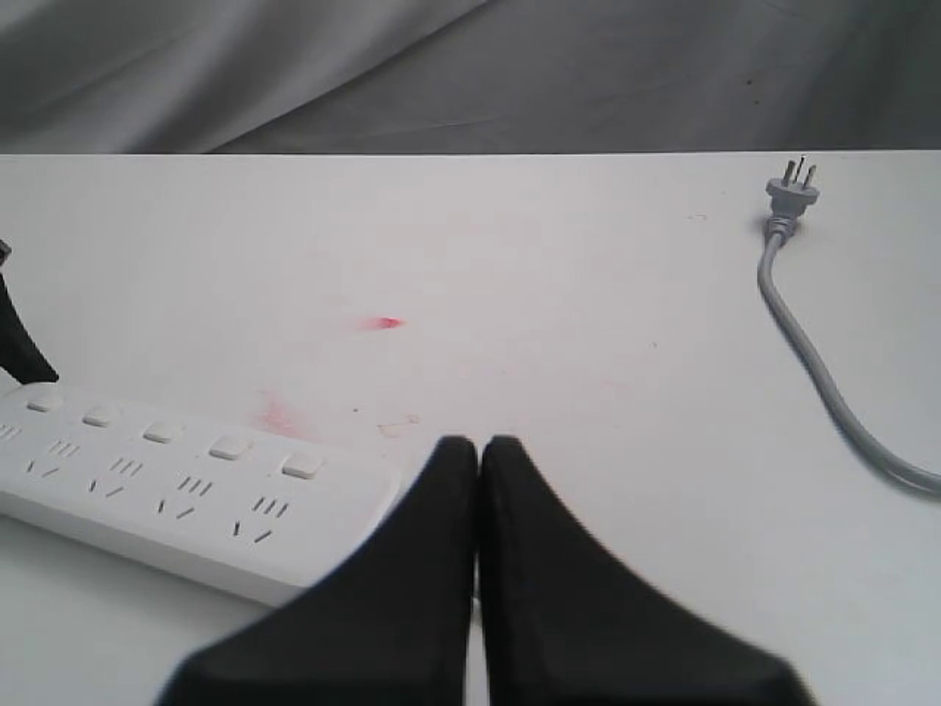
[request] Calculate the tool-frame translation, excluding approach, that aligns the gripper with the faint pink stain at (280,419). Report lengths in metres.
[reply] 0.105 m to the left, 0.120 m down
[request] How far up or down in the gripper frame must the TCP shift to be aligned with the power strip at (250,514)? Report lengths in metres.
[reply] 0.113 m down
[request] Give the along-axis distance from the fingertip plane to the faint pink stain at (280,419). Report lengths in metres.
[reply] About 0.264 m
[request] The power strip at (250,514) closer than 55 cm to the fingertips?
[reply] Yes
